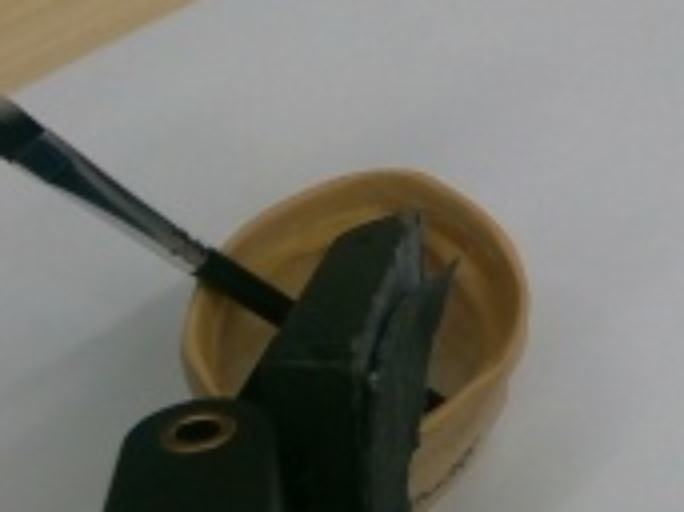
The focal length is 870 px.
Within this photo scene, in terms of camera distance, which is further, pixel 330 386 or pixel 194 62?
pixel 194 62

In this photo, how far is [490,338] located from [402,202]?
4.0 cm

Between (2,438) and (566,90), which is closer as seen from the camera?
(2,438)

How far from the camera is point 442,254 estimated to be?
224mm

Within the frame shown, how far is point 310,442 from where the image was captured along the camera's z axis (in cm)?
7.6

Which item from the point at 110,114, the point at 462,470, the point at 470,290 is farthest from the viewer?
the point at 110,114

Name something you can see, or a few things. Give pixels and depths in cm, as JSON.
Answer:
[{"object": "cup", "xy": [486, 322], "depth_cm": 21.7}]

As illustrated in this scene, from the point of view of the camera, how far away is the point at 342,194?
0.710 feet

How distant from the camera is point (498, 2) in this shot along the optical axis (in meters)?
0.35

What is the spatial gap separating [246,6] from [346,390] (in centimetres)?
29.5

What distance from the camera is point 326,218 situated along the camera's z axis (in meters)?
0.22

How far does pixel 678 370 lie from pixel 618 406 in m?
0.03

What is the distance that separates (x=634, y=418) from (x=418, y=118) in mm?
133

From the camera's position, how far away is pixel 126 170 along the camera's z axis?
1.023 feet

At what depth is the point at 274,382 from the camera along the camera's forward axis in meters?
0.08

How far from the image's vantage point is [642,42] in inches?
13.18

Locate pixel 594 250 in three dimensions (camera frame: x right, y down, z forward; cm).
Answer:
(8.7, -0.2, 29.1)

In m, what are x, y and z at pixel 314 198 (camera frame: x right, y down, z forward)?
(-0.006, -0.014, 0.213)
